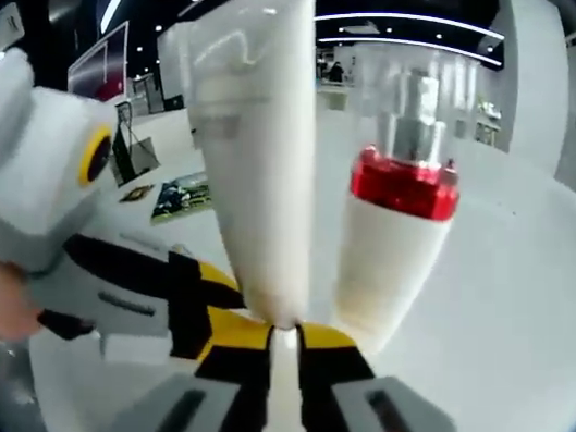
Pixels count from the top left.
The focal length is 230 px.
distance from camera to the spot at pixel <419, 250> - 6.3 cm
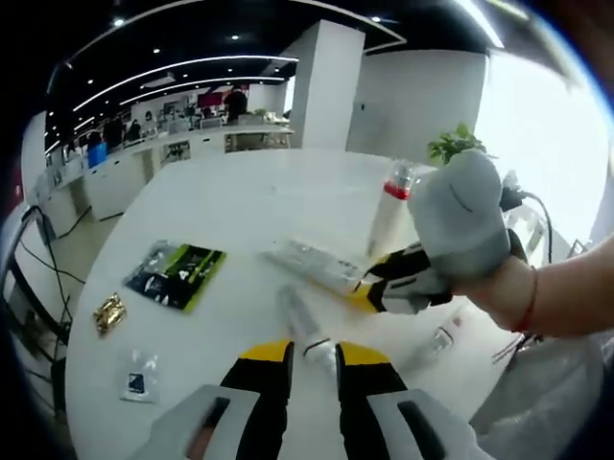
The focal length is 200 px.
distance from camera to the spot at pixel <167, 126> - 278.2 cm
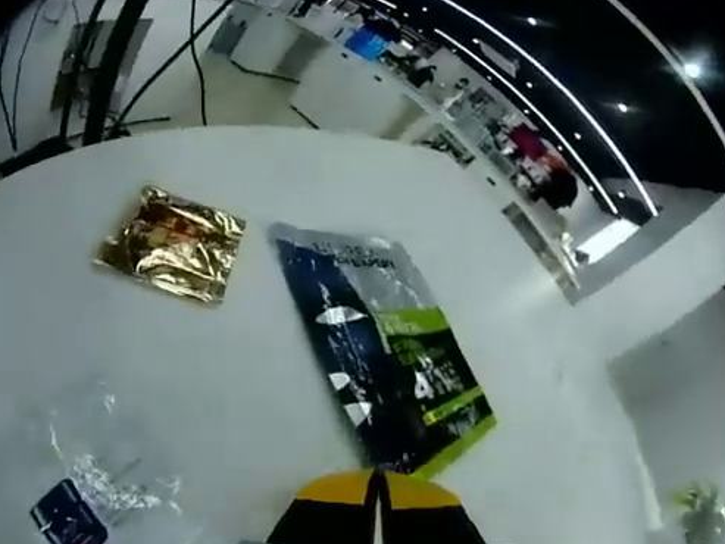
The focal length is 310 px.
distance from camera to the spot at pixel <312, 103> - 250.6 cm
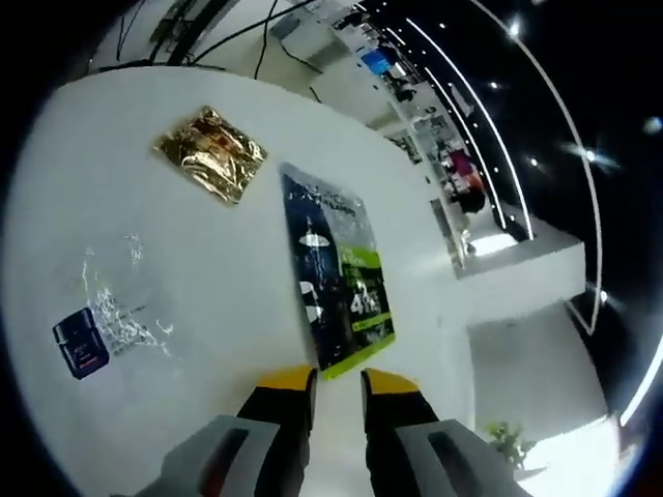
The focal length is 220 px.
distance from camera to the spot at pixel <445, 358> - 41.0 cm
